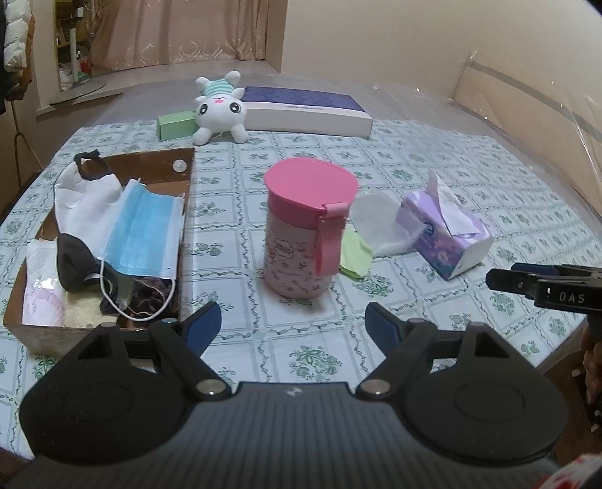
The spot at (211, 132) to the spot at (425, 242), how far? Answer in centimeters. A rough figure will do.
51cm
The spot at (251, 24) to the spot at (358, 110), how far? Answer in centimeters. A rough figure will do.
158cm
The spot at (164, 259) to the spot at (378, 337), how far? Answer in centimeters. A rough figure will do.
25cm
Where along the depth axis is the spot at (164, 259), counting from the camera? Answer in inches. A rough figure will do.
11in
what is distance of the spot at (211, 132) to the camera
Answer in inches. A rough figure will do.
24in
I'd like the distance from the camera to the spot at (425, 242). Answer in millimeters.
387mm
